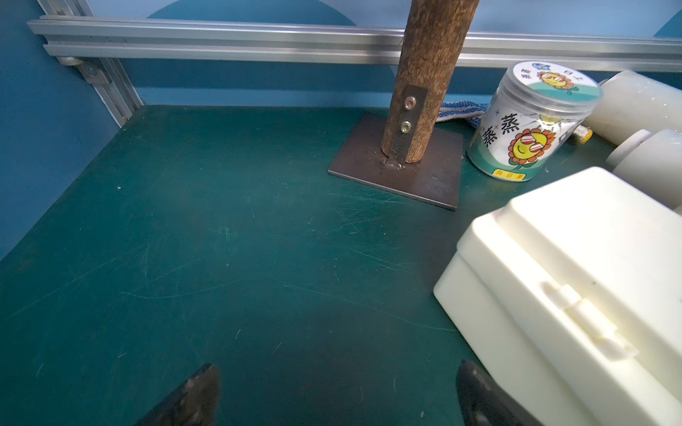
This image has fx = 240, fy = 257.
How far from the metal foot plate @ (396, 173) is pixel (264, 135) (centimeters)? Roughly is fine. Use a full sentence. The actual distance between pixel (264, 135) and the metal foot plate @ (396, 173) is close to 17 cm.
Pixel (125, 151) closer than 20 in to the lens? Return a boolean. True
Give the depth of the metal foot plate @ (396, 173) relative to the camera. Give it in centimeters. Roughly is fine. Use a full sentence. Relative to the camera, the metal foot plate @ (396, 173) sits at a depth of 26 cm.
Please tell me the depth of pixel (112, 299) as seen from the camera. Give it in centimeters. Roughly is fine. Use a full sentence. The camera sees pixel (112, 299) at a depth of 17 cm.
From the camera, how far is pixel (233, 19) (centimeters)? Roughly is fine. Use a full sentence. The distance from the camera to pixel (233, 19) is 31 cm.
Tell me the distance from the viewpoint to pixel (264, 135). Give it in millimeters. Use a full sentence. The camera is separated from pixel (264, 135) by 304 mm.
